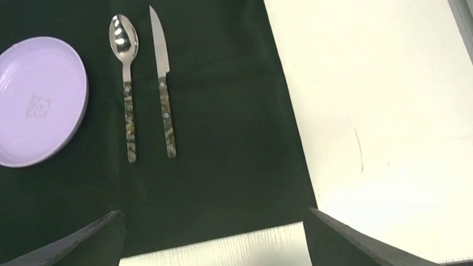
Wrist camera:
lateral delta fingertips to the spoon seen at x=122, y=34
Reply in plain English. Close to 13 centimeters left.
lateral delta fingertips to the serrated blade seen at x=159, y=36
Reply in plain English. Close to 8 centimeters left.
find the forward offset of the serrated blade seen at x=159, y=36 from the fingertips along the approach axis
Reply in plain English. About 35 centimeters along the axis.
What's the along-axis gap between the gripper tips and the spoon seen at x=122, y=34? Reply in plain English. 35 centimeters in the pointing direction.
